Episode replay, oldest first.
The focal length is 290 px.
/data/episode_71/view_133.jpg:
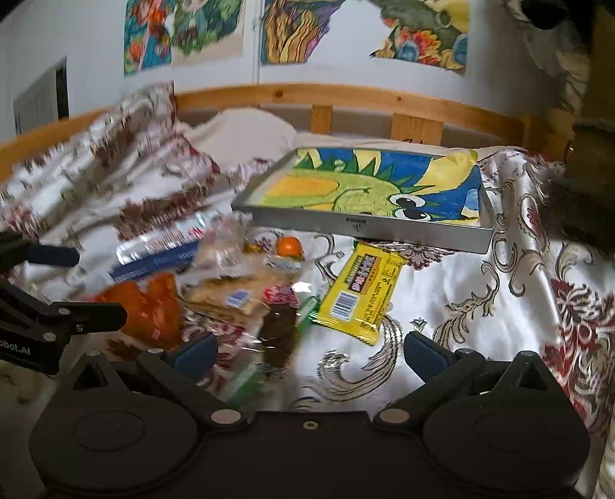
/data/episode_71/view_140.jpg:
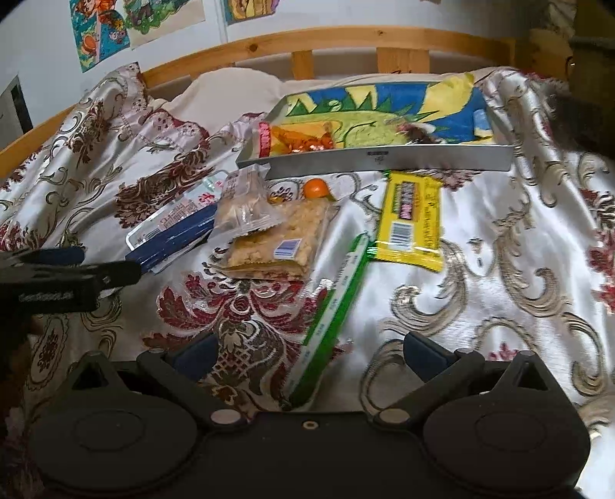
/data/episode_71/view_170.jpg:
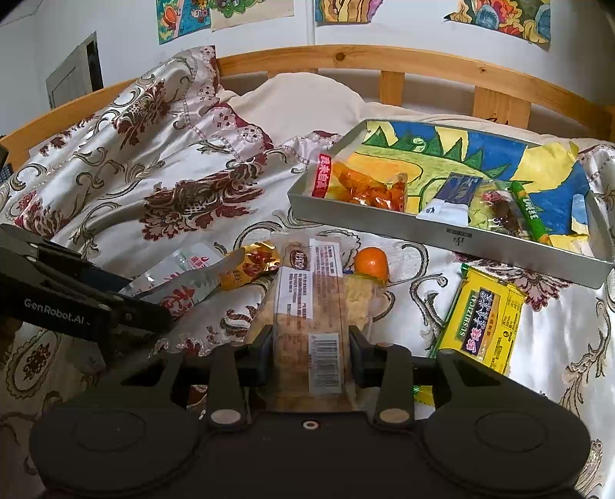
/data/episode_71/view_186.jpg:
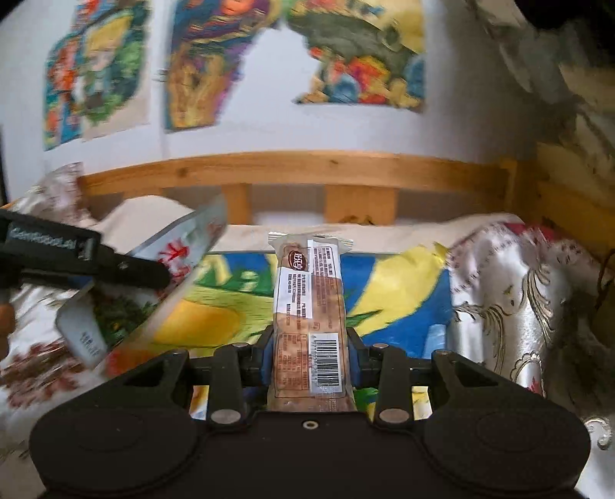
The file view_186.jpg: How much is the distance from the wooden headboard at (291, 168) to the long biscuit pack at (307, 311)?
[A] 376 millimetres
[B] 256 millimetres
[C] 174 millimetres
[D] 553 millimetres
[A] 376 millimetres
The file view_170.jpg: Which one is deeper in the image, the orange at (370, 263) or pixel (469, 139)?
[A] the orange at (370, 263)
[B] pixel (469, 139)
[B] pixel (469, 139)
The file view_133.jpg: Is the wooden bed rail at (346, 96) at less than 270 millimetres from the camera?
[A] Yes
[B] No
[B] No
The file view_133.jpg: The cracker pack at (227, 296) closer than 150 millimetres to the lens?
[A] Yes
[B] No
[B] No
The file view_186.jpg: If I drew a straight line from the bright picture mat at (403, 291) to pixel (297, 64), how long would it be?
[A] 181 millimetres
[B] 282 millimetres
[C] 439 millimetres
[C] 439 millimetres
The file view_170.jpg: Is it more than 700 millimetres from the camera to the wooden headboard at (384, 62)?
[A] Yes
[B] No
[B] No
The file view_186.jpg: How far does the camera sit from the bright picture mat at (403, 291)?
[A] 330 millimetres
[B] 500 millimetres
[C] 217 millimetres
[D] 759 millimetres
[A] 330 millimetres
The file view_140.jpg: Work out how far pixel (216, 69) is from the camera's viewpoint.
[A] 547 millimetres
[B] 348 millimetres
[A] 547 millimetres
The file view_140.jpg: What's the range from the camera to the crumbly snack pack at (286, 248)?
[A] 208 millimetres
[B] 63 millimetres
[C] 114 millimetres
[A] 208 millimetres
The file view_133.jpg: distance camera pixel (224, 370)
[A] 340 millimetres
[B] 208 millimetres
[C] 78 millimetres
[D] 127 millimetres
[B] 208 millimetres
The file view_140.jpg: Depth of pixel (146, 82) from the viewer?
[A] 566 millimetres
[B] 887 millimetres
[A] 566 millimetres
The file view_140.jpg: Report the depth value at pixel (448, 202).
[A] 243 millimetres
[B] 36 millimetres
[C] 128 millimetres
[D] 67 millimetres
[A] 243 millimetres
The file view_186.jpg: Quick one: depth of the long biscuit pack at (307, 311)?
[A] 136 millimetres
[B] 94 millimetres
[A] 136 millimetres
